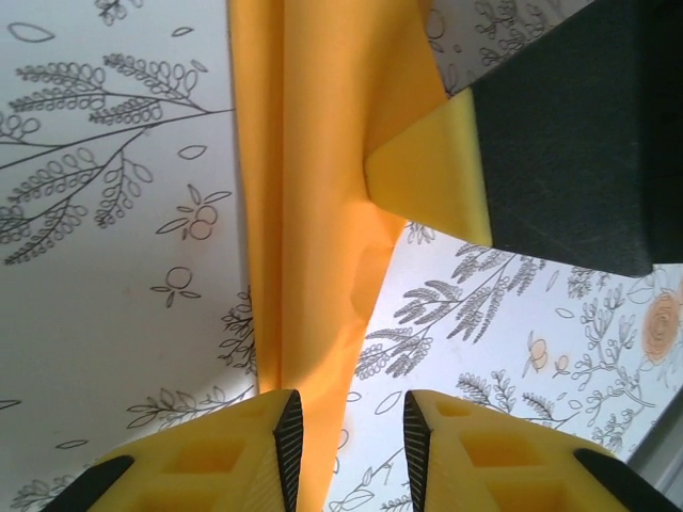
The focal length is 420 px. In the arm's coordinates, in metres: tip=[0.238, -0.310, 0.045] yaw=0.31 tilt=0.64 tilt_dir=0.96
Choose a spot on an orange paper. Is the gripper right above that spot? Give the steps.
Orange paper: at (335, 77)
Where the gripper would land: (306, 374)
Error right in the image ≈ 0.005 m
Error up in the image ≈ 0.077 m
Image right, in the arm's axes = (cos(yaw), sin(yaw)) = (cos(0.31), sin(0.31)) = (0.952, 0.305)
Image up, in the arm's axes = (-sin(yaw), cos(yaw)) = (-0.305, 0.952)
Move = error right × image right + error up × image up = 0.005 × (0.952, 0.305) + 0.077 × (-0.305, 0.952) = (-0.019, 0.075) m
Goal = tip + move = (0.238, -0.310) + (-0.019, 0.075) = (0.219, -0.235) m
Length of the move = √((-0.019)² + 0.075²) = 0.077 m
Lined up (within 0.02 m)? 0.077 ≥ 0.02, so no
